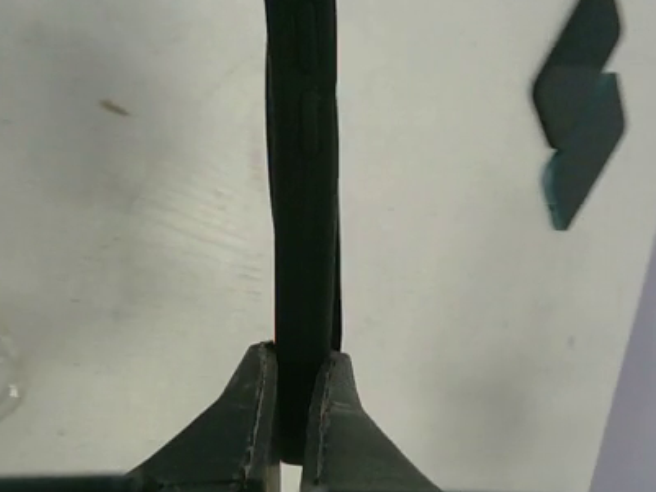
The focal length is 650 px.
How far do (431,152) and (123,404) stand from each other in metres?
0.24

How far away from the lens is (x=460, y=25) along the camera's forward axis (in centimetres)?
41.9

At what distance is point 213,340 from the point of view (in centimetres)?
30.9

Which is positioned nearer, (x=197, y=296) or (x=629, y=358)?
(x=197, y=296)

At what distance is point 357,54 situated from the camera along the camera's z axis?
353 mm

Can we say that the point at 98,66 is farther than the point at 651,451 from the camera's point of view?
No

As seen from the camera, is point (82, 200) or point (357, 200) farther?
point (357, 200)

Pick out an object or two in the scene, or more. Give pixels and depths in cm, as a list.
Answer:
- black case (301, 136): 12.4 cm

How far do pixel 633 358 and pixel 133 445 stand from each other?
0.71 meters

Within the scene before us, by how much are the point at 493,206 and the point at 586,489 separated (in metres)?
0.46

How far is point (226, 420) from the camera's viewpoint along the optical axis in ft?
0.32

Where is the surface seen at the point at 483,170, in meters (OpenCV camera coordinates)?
(0.111, -0.053, 0.467)

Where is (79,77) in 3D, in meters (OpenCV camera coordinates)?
(-0.093, -0.063, 0.245)

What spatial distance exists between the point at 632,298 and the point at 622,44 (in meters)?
0.30

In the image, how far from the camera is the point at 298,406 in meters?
0.11

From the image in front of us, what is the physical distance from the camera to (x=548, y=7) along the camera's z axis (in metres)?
0.50

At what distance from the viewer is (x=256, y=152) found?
1.023ft

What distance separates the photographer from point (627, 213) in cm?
69.5
